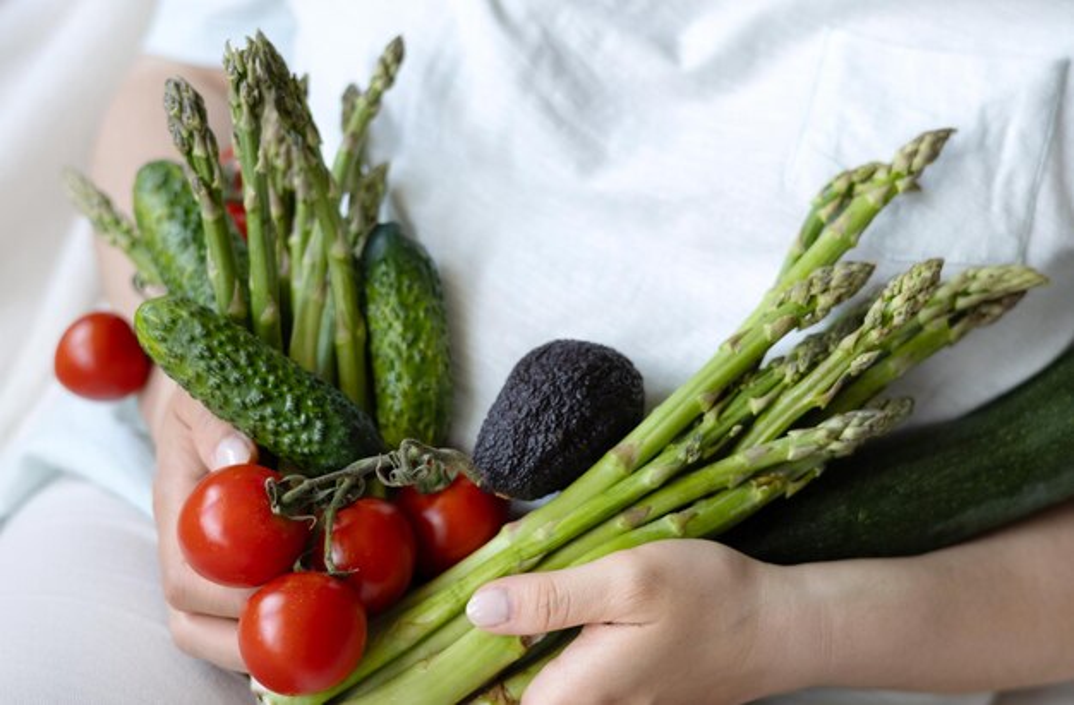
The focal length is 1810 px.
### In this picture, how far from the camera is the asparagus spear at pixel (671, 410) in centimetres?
about 60.1 centimeters

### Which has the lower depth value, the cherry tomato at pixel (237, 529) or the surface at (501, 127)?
the cherry tomato at pixel (237, 529)

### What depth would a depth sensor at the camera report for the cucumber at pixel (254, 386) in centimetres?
about 59.5 centimeters

